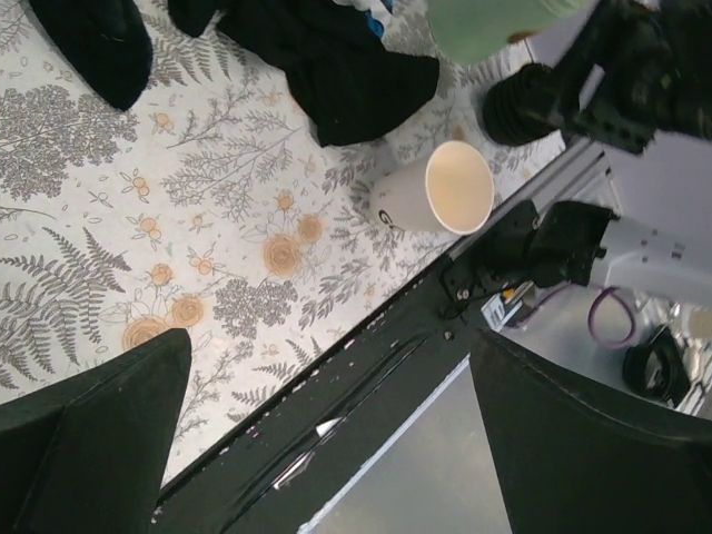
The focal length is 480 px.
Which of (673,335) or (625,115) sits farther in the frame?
(673,335)

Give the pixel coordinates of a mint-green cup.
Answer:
[488,22]

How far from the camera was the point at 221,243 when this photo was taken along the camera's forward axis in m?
0.441

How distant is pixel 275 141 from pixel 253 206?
2.77 inches

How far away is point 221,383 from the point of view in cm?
43.5

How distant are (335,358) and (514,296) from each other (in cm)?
28.9

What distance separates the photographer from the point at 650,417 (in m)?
0.077

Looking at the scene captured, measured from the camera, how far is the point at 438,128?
59.5 centimetres

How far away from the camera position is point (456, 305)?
0.589 meters

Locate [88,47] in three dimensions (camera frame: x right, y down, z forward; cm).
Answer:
(-20.8, -17.0, 36.2)

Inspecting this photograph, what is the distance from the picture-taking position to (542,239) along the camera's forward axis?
519 mm

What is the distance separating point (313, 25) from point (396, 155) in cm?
17.0

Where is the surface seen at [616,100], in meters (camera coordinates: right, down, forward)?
(0.205, -0.131, 0.382)

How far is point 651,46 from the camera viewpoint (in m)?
0.363

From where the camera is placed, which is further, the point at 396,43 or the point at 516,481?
the point at 396,43

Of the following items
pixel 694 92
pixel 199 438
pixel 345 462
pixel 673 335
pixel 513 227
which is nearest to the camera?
pixel 694 92

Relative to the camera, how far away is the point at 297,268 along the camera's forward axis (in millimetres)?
482

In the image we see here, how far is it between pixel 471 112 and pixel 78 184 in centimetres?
46.8
